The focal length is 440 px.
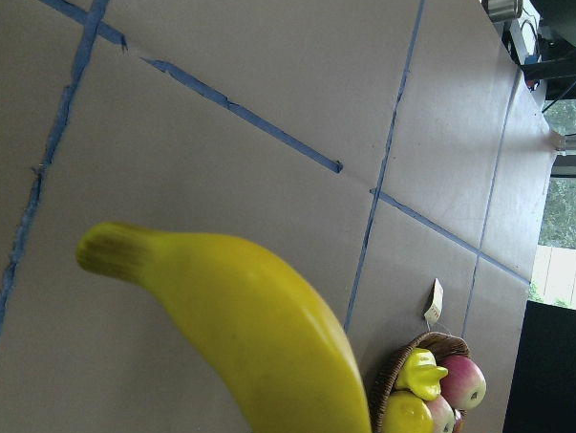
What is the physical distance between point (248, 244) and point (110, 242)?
0.169 feet

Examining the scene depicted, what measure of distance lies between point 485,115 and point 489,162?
0.315ft

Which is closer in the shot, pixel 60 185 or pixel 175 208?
pixel 60 185

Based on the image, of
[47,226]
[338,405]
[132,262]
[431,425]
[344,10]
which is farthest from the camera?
[431,425]

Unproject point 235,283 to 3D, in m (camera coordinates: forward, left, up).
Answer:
(0.140, 0.017, -0.021)

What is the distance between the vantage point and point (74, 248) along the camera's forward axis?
31.3 centimetres

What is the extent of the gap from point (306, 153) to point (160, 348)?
0.25 meters

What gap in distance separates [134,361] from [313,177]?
0.860ft

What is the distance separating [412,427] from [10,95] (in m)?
0.57

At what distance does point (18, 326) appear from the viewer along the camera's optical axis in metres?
0.29

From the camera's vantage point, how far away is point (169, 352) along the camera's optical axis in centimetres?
37.9

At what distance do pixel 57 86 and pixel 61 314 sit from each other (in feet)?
0.52

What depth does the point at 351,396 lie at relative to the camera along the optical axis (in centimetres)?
13.6

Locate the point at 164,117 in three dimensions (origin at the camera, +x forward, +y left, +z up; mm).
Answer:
(355, 99, 79)

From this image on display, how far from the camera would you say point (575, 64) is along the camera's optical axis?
1.01m

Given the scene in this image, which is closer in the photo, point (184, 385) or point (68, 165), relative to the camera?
point (68, 165)

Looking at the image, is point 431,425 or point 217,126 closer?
point 217,126

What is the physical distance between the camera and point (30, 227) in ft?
0.95

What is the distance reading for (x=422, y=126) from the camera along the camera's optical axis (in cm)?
66.6

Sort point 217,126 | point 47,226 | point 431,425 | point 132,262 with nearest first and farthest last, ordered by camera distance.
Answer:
1. point 132,262
2. point 47,226
3. point 217,126
4. point 431,425

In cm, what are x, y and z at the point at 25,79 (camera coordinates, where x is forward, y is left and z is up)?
(28.1, 16.7, 8.7)

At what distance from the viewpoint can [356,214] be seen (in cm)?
56.3

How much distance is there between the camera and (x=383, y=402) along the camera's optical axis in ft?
1.90
